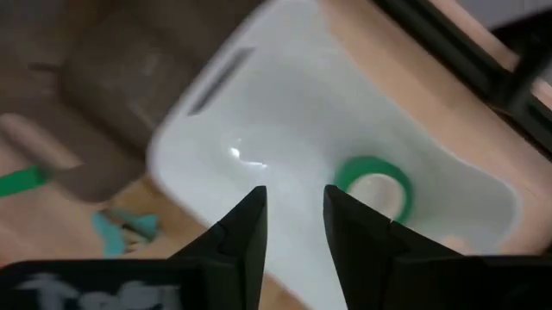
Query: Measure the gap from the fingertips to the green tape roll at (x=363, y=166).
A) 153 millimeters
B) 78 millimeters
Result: A) 153 millimeters
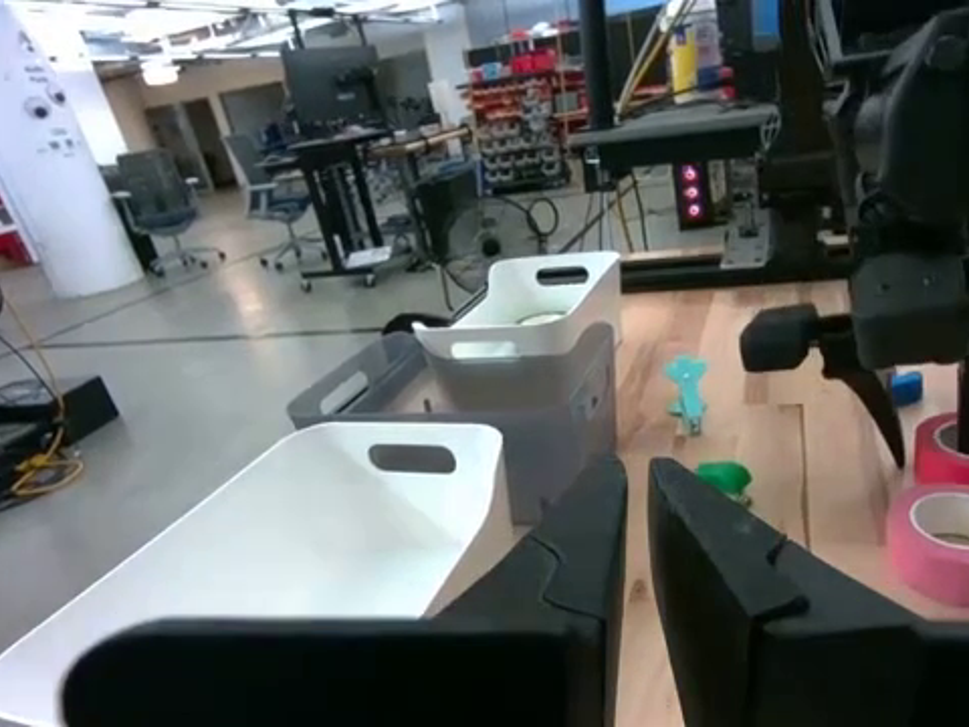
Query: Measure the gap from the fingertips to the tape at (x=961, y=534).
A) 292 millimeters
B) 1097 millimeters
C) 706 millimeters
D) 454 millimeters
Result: A) 292 millimeters
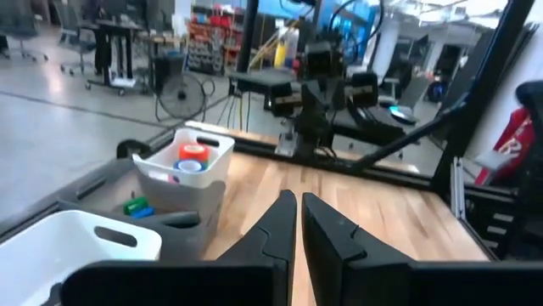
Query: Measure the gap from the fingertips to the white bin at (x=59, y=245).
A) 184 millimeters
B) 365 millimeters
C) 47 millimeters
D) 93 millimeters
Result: B) 365 millimeters
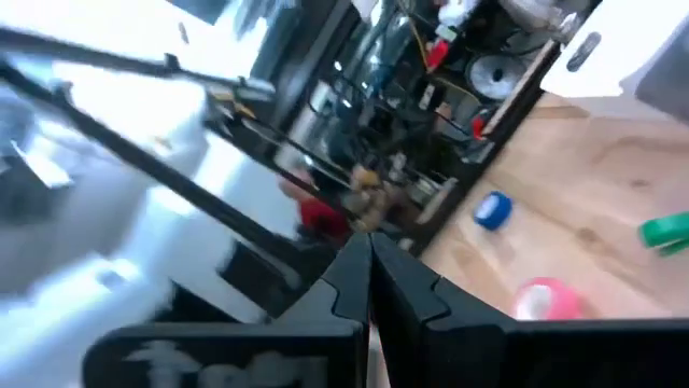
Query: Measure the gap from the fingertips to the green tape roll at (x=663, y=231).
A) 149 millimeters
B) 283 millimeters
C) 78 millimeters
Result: B) 283 millimeters
